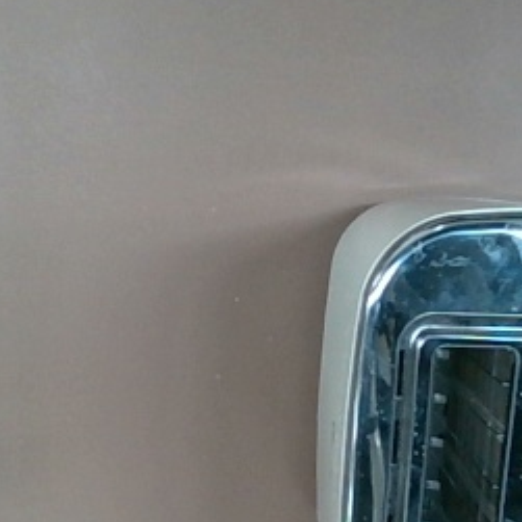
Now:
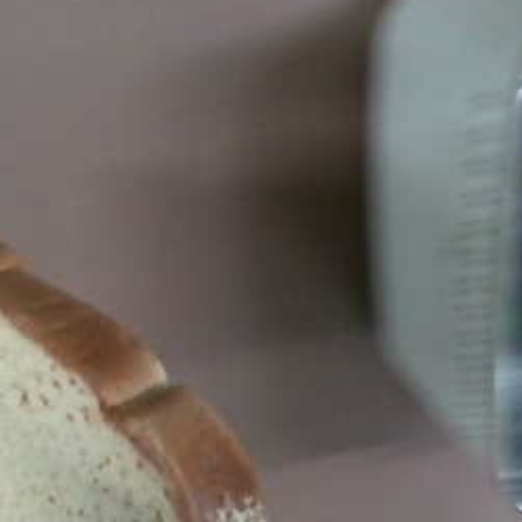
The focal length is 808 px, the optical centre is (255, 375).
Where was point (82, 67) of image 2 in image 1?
[90, 240]
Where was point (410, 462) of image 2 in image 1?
out of view
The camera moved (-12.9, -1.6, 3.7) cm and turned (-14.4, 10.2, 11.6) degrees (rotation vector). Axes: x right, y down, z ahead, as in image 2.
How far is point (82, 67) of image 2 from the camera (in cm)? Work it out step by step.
Match in image 1: (90, 240)
Lens distortion: small
Without the rotation = (90, 240) rotated by (14.4, -10.2, -11.6) degrees = (-136, 61)
Shift in x = -136 - 82 = -218 px
Pixels from centre = -136 - 255 = -391 px
Depth = (focal length × move right - pixels from centre × move ahead) / shift = (808 × (-12.9) - (-391) × 3.7) / (-218) = (-10423.2 - (-1446.7)) / (-218) = -8976.5 / (-218) = 41.2 cm
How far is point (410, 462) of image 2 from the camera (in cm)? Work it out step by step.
Match in image 1: out of view, so can't triangulate
Estimated depth ≈ 58.7 cm
